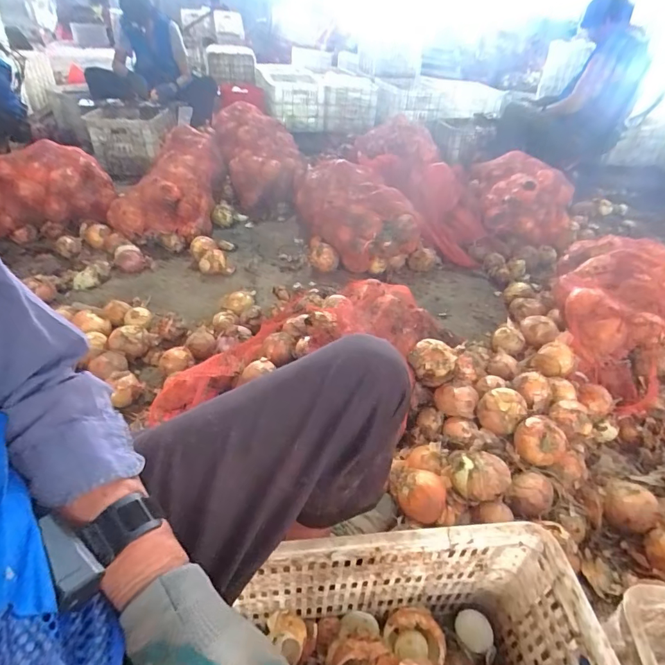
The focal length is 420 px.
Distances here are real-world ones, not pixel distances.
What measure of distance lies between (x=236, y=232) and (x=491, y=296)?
1.039m

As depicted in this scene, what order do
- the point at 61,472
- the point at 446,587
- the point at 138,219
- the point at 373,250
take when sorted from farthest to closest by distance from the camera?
the point at 138,219
the point at 373,250
the point at 446,587
the point at 61,472

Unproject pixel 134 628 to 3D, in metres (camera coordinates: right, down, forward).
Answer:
(-0.149, 0.223, 0.319)

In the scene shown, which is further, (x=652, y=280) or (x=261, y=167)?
(x=261, y=167)

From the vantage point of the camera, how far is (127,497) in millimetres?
359

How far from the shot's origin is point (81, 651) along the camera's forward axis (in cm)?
30.3

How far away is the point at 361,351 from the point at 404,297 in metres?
0.714

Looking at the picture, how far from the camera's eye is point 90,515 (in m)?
0.346

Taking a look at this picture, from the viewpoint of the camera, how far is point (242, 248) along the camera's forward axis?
162.5 cm

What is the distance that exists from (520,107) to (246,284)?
1.560m

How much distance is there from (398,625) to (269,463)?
43.6 cm

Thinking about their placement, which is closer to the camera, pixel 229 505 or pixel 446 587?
pixel 229 505

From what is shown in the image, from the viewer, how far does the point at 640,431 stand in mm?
972

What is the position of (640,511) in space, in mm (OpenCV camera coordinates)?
(598, 348, 800)

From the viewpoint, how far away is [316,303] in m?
1.095

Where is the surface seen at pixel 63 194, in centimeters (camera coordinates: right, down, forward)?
(-97.1, -49.8, 152.1)

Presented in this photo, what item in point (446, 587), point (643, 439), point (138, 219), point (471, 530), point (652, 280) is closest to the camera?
point (471, 530)

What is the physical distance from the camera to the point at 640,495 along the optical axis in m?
0.814

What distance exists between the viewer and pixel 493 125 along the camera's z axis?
207.6 centimetres

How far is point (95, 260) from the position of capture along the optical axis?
1.445 m

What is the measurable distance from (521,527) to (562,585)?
0.242 ft

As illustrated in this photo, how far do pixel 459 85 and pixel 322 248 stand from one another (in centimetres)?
131.8

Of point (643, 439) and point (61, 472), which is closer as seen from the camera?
point (61, 472)
